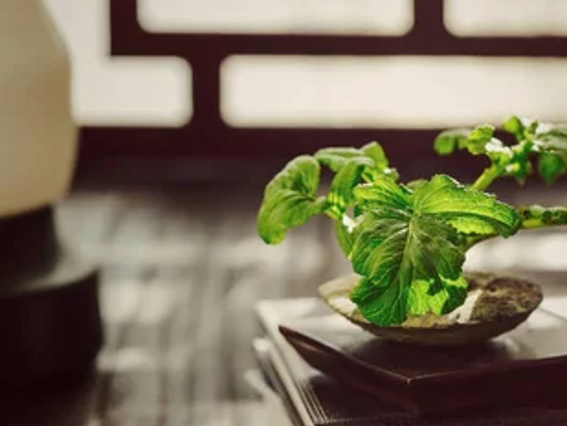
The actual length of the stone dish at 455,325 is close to four inches.
